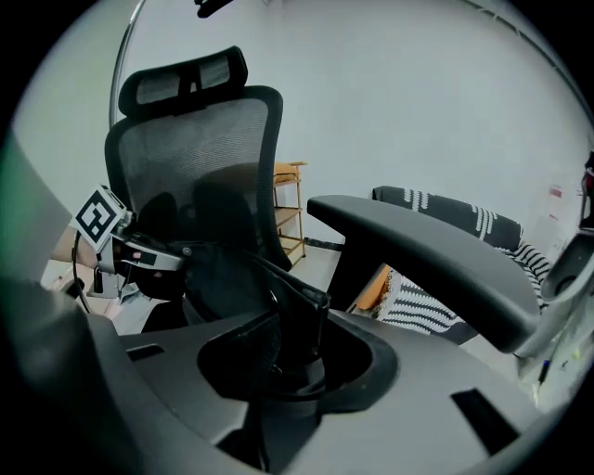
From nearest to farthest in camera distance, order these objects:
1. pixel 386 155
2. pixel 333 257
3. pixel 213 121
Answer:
pixel 213 121 → pixel 386 155 → pixel 333 257

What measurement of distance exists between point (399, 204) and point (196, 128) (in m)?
1.175

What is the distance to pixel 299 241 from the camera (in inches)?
51.09

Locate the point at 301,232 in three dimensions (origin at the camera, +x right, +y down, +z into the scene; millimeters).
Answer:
(29, -62, 1358)

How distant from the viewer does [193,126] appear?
24.7cm

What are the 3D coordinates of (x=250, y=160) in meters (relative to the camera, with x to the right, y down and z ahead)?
(-0.120, -0.196, 0.314)

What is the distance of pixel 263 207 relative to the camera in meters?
0.343

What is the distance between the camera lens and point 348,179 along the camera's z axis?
104.1 centimetres

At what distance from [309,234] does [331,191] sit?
1.597ft

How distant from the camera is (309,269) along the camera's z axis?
3.949 ft

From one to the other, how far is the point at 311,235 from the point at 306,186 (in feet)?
1.603

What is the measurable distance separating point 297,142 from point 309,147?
0.115 meters

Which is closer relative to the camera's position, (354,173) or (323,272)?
(354,173)

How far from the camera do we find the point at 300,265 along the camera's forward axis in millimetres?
1252

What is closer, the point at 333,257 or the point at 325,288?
the point at 325,288

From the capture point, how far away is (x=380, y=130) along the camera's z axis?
2.549ft

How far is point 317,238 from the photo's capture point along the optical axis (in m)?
1.413

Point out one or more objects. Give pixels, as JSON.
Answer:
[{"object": "mesh-back office chair", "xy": [200, 157]}]
